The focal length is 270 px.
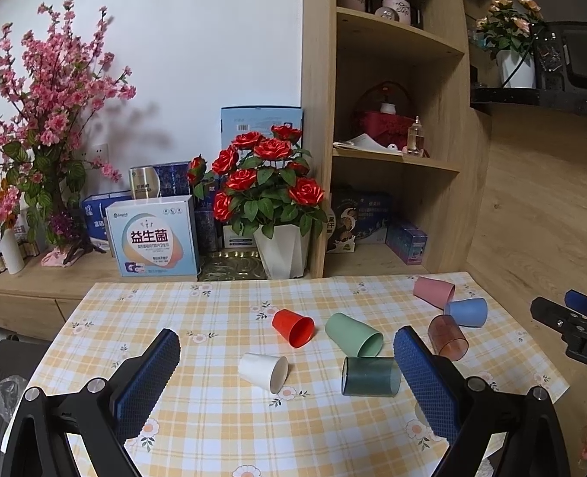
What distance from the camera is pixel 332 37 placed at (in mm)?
489

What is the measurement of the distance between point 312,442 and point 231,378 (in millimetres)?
182

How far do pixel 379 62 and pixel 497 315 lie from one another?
36.60 inches

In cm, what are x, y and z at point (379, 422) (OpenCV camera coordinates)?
(13.8, 28.6, 33.0)

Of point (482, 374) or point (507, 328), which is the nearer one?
point (482, 374)

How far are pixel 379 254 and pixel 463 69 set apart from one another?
71.9cm

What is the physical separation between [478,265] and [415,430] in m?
0.636

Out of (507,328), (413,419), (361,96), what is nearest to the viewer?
(413,419)

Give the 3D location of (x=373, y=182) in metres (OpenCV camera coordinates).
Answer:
(0.315, -0.224, 1.006)

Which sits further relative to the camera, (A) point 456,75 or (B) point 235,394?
(A) point 456,75

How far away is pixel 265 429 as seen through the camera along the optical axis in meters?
0.321

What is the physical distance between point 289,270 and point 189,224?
31.2 centimetres

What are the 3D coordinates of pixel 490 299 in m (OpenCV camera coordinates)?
(0.610, 0.178, 0.641)

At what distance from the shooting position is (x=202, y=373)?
16.24 inches

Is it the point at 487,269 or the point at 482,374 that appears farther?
the point at 487,269

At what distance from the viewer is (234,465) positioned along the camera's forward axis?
0.258 m

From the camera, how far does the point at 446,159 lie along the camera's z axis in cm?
71.7

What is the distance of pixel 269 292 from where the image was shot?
2.186 ft

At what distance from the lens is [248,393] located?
1.255 ft

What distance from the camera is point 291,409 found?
0.358m

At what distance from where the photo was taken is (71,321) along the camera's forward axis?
46.9 centimetres

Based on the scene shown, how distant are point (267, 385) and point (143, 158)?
0.914 metres

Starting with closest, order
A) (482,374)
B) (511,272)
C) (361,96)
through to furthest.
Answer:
1. (482,374)
2. (511,272)
3. (361,96)
